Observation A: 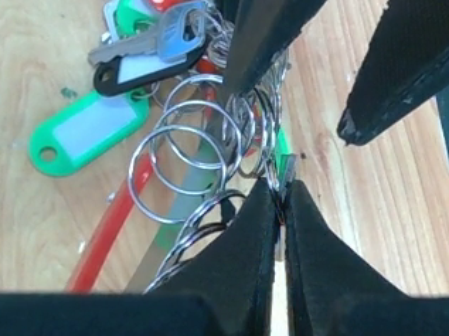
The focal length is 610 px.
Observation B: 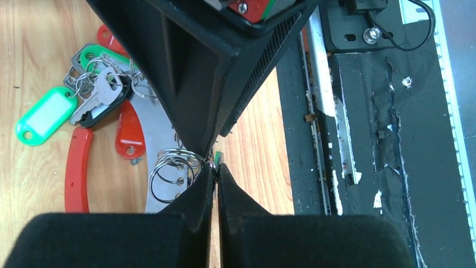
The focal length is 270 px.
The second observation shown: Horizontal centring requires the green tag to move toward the right.
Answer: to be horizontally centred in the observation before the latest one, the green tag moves right.
